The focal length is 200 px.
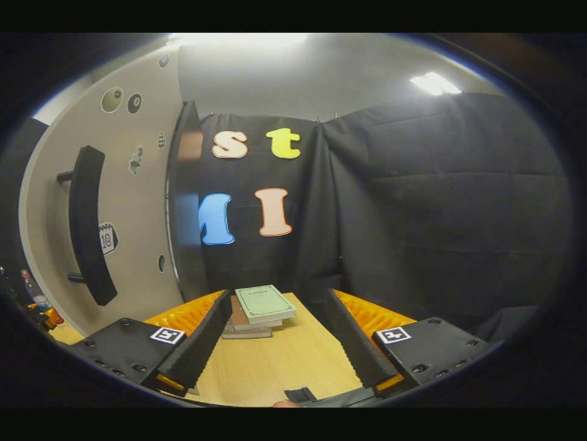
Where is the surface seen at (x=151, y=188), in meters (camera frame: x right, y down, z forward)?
(-0.222, -0.064, 0.260)

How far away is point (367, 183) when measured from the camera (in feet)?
2.784

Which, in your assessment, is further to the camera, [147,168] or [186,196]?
[186,196]

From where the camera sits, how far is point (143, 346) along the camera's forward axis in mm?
51

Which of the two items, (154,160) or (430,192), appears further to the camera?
(430,192)

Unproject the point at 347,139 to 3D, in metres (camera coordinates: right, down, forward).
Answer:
(0.272, -0.460, 0.909)

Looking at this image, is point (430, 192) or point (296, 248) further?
point (296, 248)

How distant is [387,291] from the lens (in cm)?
78.3

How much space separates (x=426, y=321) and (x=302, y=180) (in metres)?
1.015

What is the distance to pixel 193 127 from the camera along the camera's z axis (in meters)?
0.419

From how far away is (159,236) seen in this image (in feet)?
0.960

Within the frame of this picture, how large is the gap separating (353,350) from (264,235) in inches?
36.96

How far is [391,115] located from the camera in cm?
67.6

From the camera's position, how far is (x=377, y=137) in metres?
0.760

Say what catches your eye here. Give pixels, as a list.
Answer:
- books (253, 309)
- door handle (88, 226)

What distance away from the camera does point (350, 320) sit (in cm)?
9.9

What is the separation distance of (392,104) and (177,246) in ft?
3.176

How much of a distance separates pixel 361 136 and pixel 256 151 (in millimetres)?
518
